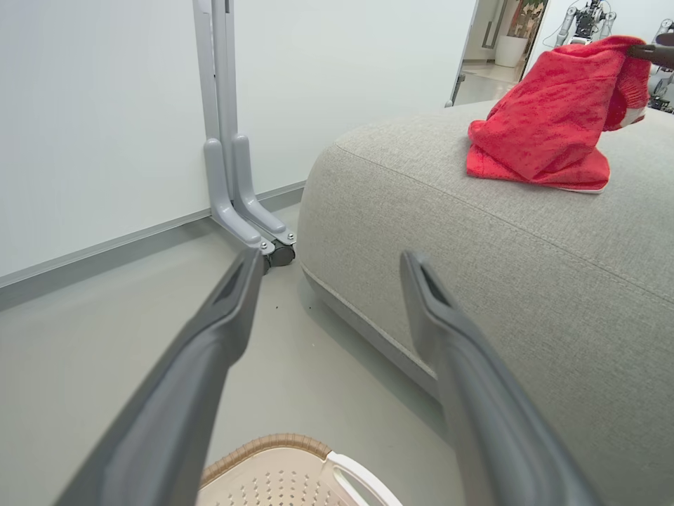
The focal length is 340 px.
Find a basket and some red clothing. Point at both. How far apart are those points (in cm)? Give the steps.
Basket: at (281, 471), depth ≈ 33.0 cm
Red clothing: at (578, 97), depth ≈ 33.2 cm
Gap in the image plane ≈ 47.1 cm
Depth gap = 33.2 - 33.0 = 0.2 cm
Total distance = sqrt(gap in the image plane^2 + depth gap^2) = sqrt(47.1^2 + 0.2^2) = 47.1 cm
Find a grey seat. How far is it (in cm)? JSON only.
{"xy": [609, 283], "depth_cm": 28.6}
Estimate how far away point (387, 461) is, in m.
0.45
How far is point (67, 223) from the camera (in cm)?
58.4
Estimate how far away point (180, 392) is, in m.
0.06
